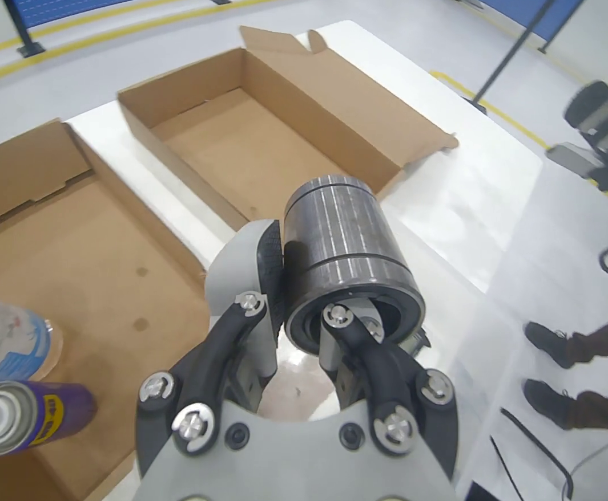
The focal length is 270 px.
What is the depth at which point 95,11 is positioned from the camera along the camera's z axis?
5.356ft

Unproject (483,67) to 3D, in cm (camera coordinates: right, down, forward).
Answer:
(173.6, -176.6, 252.4)

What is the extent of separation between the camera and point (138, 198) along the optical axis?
262 millimetres

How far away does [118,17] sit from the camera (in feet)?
5.576

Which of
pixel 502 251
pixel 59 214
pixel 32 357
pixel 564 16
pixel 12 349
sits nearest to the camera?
pixel 12 349

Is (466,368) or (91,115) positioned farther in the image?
(91,115)

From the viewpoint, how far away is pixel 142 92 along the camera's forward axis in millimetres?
329

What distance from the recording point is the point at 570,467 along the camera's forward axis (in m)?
1.000

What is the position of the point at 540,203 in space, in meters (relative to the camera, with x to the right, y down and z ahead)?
(1.535, -0.307, 1.741)

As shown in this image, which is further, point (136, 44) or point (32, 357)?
point (136, 44)

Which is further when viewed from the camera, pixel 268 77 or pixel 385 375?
pixel 268 77

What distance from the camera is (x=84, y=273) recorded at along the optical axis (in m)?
0.276

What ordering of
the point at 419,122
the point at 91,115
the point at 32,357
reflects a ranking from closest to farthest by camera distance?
the point at 32,357 → the point at 91,115 → the point at 419,122

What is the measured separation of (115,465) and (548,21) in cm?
506.5

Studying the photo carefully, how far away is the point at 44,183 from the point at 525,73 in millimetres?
4047

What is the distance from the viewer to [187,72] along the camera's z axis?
0.362 meters

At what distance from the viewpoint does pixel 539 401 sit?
3.444 ft

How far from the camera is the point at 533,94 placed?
2552 millimetres

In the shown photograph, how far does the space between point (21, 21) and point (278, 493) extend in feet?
8.282

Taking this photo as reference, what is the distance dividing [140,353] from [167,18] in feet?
8.234

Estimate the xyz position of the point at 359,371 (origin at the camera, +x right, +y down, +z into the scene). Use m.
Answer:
(0.016, 0.036, 0.082)

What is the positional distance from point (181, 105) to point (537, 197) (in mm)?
2196

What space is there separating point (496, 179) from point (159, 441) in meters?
0.643
